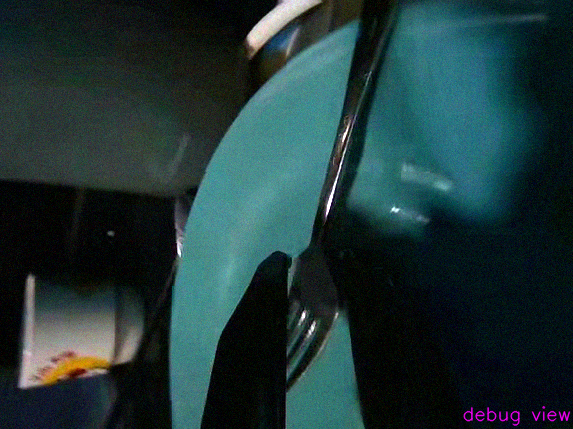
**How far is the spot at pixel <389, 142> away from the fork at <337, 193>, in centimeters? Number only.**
2.3

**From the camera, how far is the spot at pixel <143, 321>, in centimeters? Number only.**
27.4

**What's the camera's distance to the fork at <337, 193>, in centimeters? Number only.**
11.4

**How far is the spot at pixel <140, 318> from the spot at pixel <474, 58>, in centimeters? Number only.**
27.4

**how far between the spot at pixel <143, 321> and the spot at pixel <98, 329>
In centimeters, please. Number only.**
3.1

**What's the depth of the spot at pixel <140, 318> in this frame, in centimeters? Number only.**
27.3

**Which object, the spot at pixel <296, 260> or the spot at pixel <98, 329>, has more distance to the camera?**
spot at pixel <98, 329>

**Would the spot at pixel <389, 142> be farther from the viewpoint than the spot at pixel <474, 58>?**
Yes

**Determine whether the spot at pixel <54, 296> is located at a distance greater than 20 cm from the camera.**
Yes

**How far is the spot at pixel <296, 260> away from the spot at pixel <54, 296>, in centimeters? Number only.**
22.3

